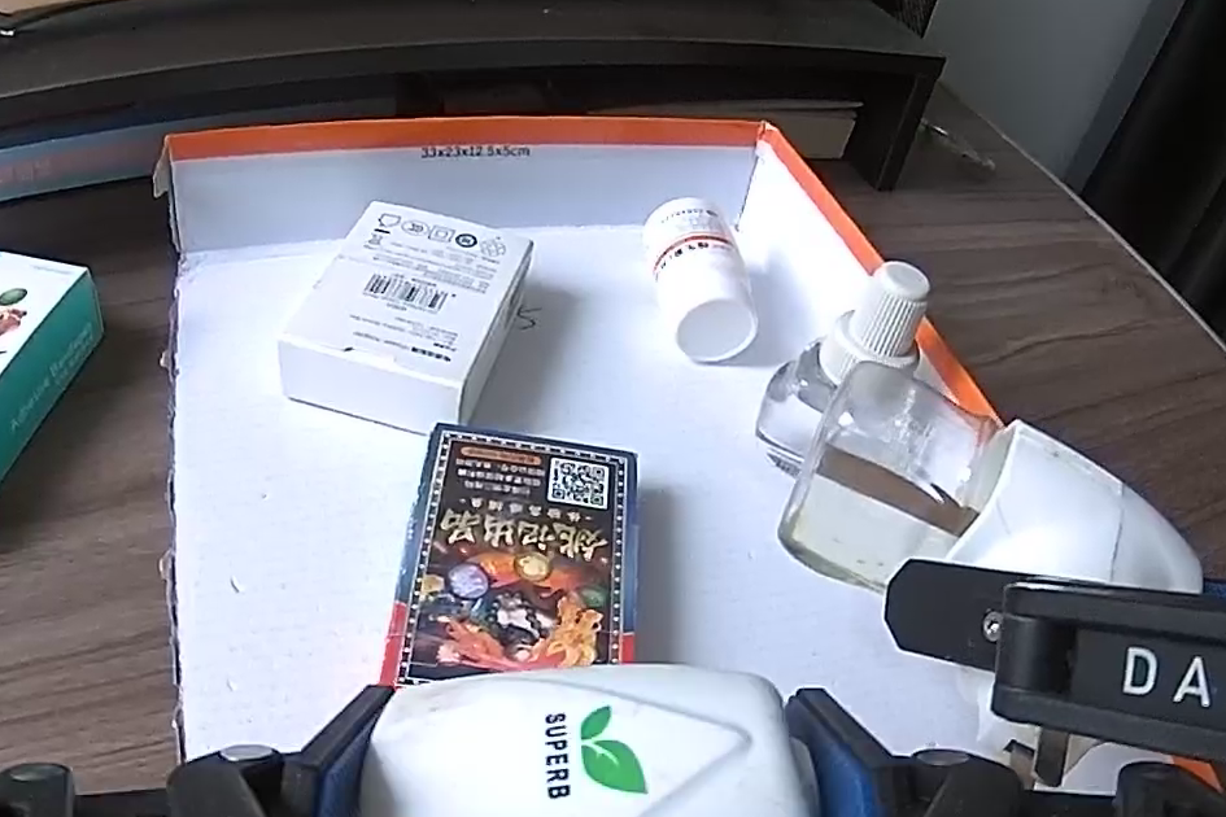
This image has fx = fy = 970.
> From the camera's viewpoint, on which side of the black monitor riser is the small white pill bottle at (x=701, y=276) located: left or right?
right
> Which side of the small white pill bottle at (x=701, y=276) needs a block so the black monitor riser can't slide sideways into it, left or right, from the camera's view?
left
